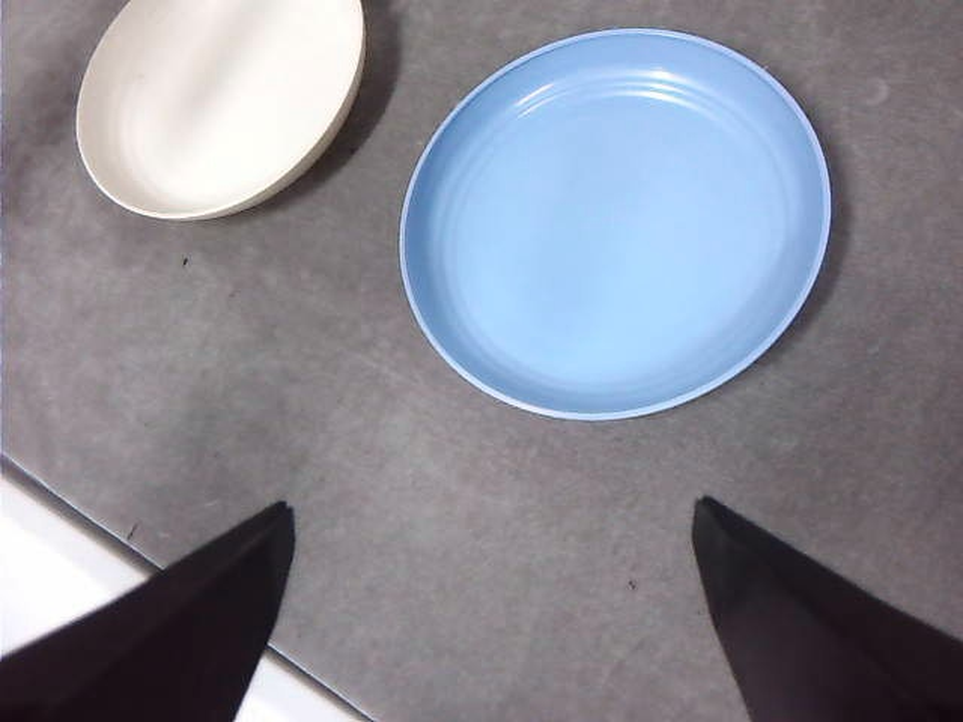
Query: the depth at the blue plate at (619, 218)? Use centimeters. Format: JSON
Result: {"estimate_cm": 34}
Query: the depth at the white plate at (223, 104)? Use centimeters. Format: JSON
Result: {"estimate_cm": 42}
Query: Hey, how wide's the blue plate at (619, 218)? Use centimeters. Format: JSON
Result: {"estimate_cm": 20}
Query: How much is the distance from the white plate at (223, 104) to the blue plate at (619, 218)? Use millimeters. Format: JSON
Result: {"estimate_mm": 256}
